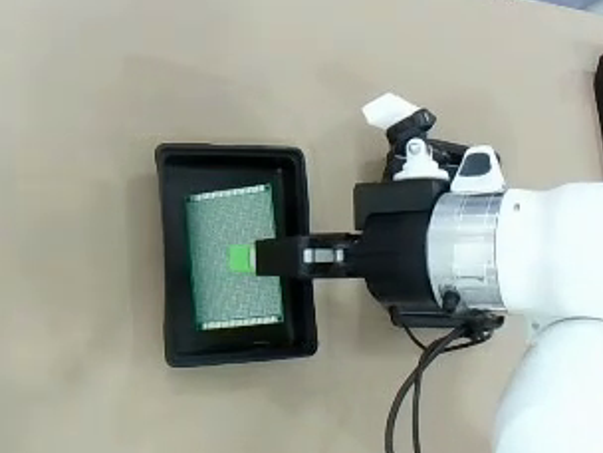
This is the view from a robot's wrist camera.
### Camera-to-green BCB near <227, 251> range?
Around 0.639 metres

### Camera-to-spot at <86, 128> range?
Around 0.606 metres

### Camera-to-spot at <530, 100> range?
Around 0.820 metres

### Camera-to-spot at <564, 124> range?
Around 0.838 metres

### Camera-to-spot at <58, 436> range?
Around 0.558 metres

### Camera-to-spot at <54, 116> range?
Around 0.596 metres

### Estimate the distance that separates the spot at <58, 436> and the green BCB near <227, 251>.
Around 0.220 metres

